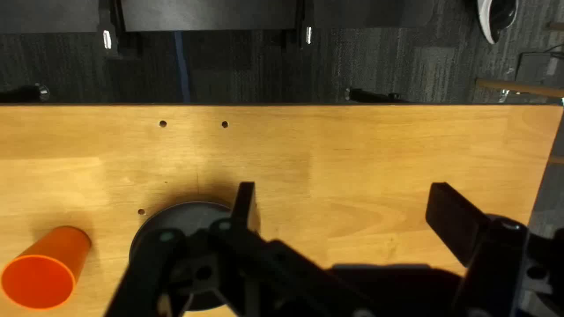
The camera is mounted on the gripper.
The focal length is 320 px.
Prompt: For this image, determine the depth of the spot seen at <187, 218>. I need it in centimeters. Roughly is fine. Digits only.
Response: 42

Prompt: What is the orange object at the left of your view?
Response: It is a cup lying on its side or tilted.

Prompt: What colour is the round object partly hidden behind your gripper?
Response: Black or dark grey

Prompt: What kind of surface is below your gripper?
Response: A light wooden tabletop

